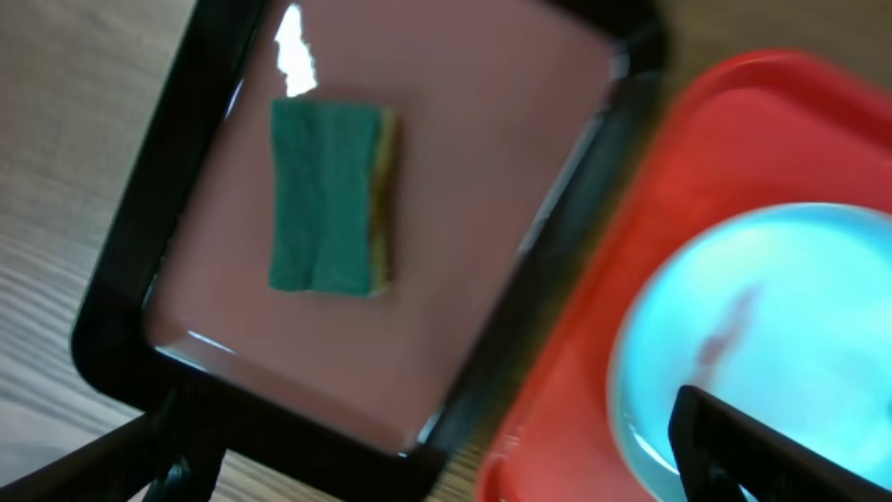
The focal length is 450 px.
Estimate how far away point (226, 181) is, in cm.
23.5
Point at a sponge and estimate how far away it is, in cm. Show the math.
Location: (332, 137)
Opposite edges: (324, 291), (334, 103)
Size in pixels = √((334 − 324)² + (291 − 103)²) = 188 px
True size ≈ 8.9 cm
Distance = focal length × true size / size in pixels = 450 × 8.9 / 188 = 21.3 cm
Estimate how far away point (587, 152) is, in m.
0.232
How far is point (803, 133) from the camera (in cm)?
23.0
